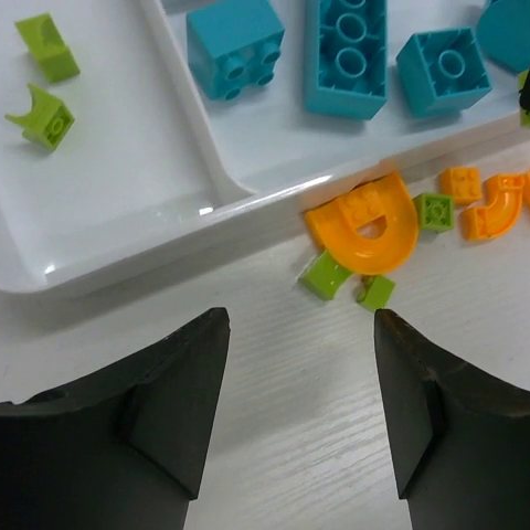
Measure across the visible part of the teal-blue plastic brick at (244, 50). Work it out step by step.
Physical span ≈ 3.6 cm
Opposite edges: (188, 50), (279, 50)
Span in the image = 279 - 188 = 91 px
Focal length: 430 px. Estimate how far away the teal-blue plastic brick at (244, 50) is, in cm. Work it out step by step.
Depth = focal length · physical span / span in the image = 430 · 3.6 / 91 = 17.0 cm
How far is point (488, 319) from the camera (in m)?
0.211
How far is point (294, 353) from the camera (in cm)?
18.6
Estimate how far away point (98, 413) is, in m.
0.063
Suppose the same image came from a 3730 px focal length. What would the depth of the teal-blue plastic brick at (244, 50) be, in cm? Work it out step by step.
Depth = focal length · physical span / span in the image = 3730 · 3.6 / 91 = 147.6 cm
